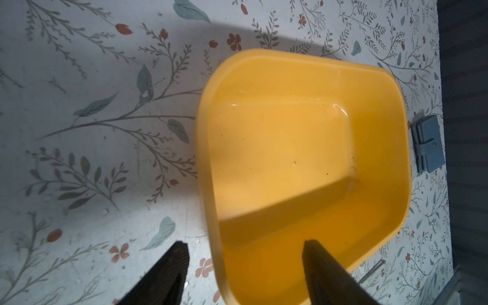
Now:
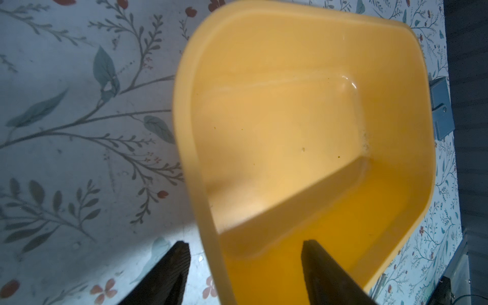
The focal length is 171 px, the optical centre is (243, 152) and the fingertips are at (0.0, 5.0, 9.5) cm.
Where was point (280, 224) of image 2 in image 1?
[269, 224]
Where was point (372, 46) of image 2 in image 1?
[357, 83]
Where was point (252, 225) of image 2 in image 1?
[243, 220]
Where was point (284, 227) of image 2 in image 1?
[271, 227]
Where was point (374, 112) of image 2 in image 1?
[361, 139]
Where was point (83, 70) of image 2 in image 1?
[129, 81]
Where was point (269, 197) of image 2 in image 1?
[260, 200]
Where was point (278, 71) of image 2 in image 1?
[278, 95]
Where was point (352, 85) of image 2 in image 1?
[344, 113]
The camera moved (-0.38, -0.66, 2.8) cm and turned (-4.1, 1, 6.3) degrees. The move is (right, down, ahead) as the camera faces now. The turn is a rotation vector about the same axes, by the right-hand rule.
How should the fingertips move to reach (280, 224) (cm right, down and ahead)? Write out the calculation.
Match in image 1: (269, 224)
Lens distortion: small
With the camera's turn undone = (269, 224) rotated by (4.1, -1, -6.3) degrees = (272, 207)
Shift in y = 207 - 224 = -17 px
Pixels from centre = 207 - 152 = 55 px
Depth = (focal length * move down - pixels from centre * move ahead) / shift = (171 * (-0.66) - 55 * 2.8) / (-17) = (-112.86 - 154) / (-17) = -266.86 / (-17) = 15.7 cm
Right of the camera ~ 3.4 cm
Down from the camera ~ 6.2 cm
From the fingertips = (right, down, depth) - fingertips = (3.4, 6.2, 15.7) - (0.0, 5.0, 9.5) = (3.4, 1.2, 6.2) cm
If I closed now, would that point be between the fingertips? no
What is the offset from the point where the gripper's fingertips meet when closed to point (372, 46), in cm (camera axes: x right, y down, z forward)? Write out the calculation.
Match in image 1: (357, 83)
Lens distortion: small
With the camera's turn undone = (357, 83) rotated by (4.1, -1, -6.3) degrees = (348, 57)
Shift in x = 348 - 372 = -24 px
Pixels from centre = 348 - 243 = 105 px
Depth = (focal length * move right - pixels from centre * move ahead) / shift = (171 * (-0.38) - 105 * 2.8) / (-24) = (-64.98 - 294) / (-24) = -358.98 / (-24) = 15.0 cm
Right of the camera ~ 11.3 cm
Down from the camera ~ -8.7 cm
From the fingertips = (right, down, depth) - fingertips = (11.3, -8.7, 15.0) - (0.0, 5.0, 9.5) = (11.3, -13.7, 5.5) cm
If I closed now, would that point be between the fingertips? no
